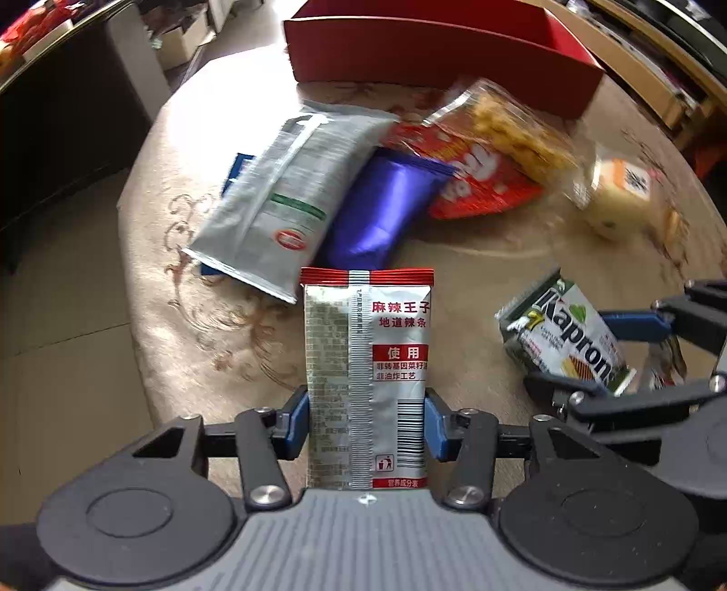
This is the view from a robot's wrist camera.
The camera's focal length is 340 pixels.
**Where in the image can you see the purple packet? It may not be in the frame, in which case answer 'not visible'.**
<382, 214>

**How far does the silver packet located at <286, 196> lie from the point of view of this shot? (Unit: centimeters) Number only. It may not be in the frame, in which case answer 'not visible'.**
16.2

